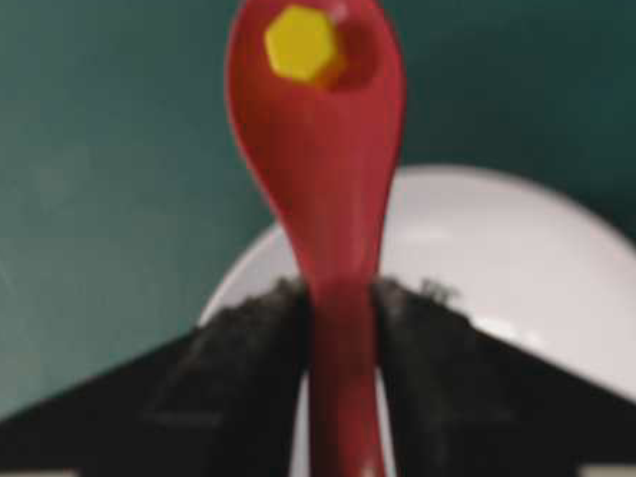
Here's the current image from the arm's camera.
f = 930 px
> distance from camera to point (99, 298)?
The depth is 362 mm.
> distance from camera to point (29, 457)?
The depth is 82 mm.
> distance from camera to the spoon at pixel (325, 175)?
The depth is 164 mm.
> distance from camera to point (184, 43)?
The depth is 366 mm.
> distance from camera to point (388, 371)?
The depth is 133 mm.
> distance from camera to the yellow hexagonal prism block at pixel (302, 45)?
The depth is 169 mm.
